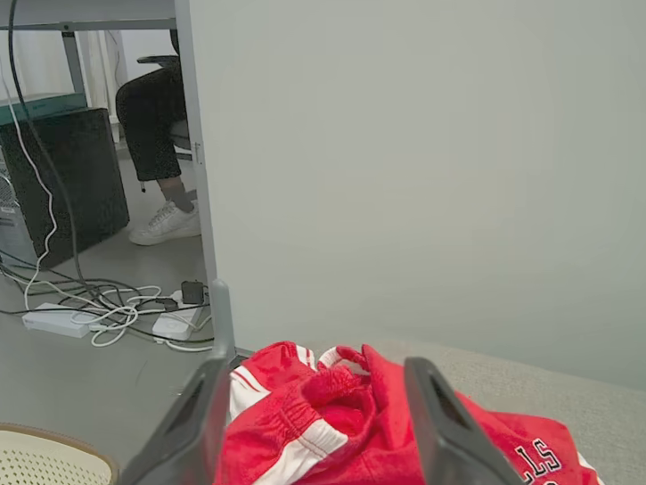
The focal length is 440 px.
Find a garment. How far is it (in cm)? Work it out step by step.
Pixel: (150, 97)
Edge pixels: (147, 74), (159, 178)
Apparent span = √((159 − 147)² + (178 − 74)²) = 105 px
Real span ≈ 37.0 cm
Distance from the camera = focal length × real span ÷ apparent span = 440 × 37.0 ÷ 105 = 155.0 cm
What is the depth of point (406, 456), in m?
0.24
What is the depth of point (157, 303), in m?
1.33
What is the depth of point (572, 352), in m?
0.71
